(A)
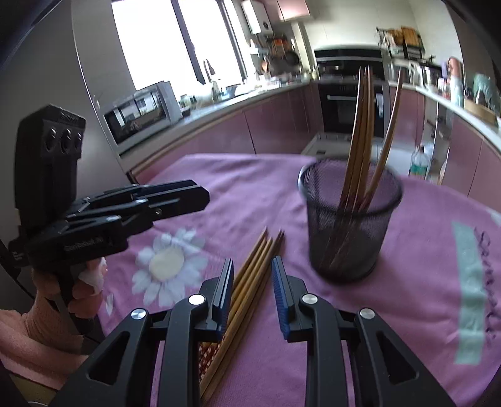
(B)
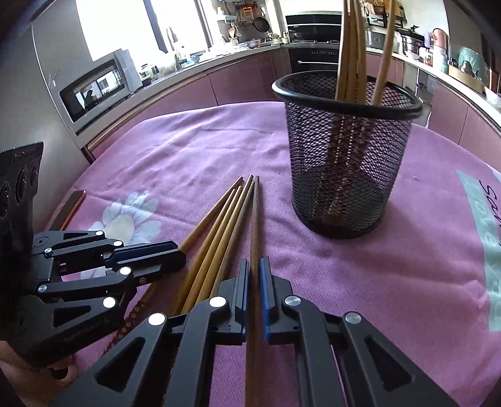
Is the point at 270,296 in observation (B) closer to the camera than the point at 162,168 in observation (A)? yes
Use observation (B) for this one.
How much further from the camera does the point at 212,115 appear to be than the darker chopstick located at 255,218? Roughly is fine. approx. 17 cm
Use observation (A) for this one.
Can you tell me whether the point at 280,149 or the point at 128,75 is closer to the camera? the point at 128,75
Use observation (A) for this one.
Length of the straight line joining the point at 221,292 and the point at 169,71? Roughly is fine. approx. 176 cm
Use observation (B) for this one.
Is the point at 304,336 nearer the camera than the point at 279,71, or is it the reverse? the point at 304,336
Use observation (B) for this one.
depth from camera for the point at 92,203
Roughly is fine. approx. 24 cm
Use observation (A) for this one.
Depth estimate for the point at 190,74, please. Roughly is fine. approx. 131 cm
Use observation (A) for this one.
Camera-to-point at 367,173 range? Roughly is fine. approx. 14 cm
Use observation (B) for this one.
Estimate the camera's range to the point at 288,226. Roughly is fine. approx. 14 cm
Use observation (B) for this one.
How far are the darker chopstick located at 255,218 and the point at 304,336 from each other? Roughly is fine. approx. 10 cm
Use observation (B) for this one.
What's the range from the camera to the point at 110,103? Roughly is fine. approx. 59 cm
